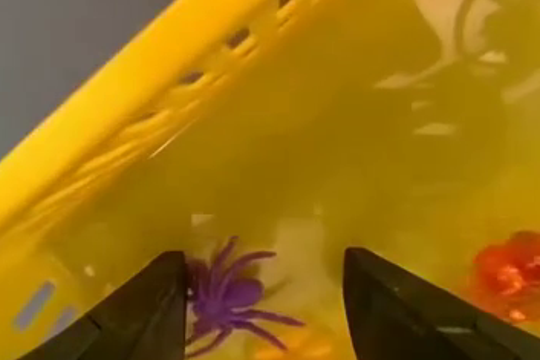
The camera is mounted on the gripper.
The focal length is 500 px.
Q1. To get the tool pointing straight at the purple spider trinket, which way do I go and by how much?
A1. left by 8mm, then down by 3mm

Q2. To get the tool pointing straight at the yellow basket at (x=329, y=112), which way do I go and by how much?
A2. right by 13mm, then up by 37mm

Q3. Please tell me the depth of the purple spider trinket as seen from the camera.
A3. 110mm

